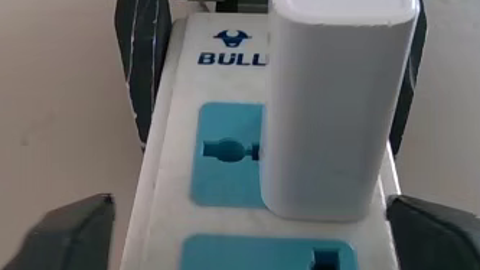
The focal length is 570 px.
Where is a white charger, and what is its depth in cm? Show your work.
Pixel: (345, 6)
Edges: (268, 67), (403, 73)
Size in pixels = √((403 - 268)² + (73 - 67)²) = 135 px
Physical size ≈ 2.1 cm
Depth = focal length × physical size / size in pixels = 570 × 2.1 / 135 = 8.9 cm
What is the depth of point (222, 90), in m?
0.140
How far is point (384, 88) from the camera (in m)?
0.086
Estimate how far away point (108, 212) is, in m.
0.102
